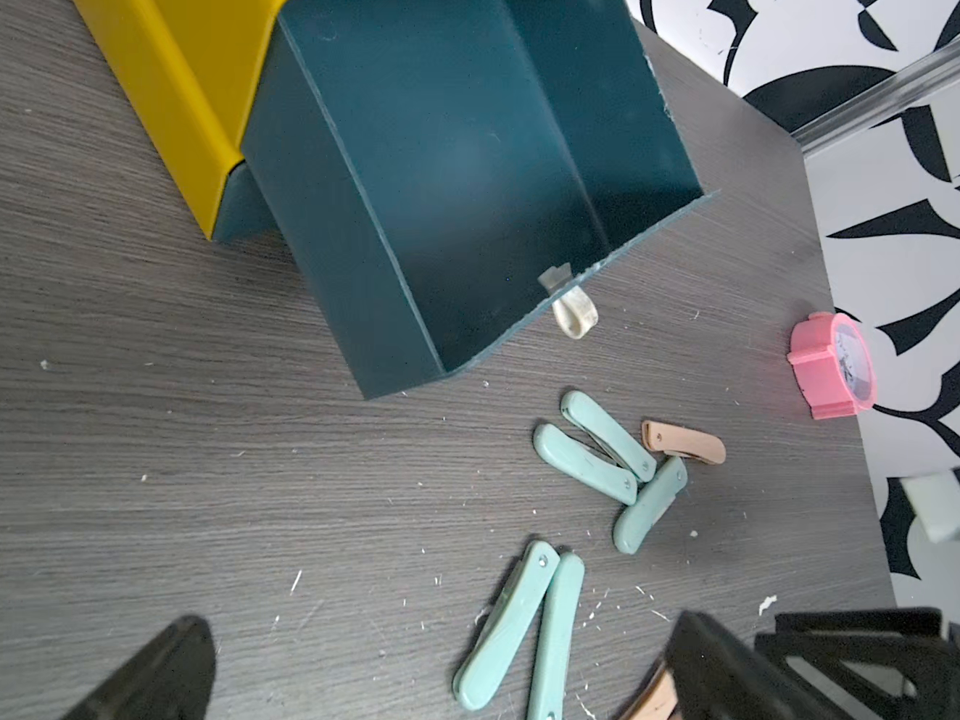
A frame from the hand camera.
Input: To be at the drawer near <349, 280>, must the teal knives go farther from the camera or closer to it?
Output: closer
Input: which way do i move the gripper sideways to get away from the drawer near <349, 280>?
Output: right
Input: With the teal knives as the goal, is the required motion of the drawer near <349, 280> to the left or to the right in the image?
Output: right
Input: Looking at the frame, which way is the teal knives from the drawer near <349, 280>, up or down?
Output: down
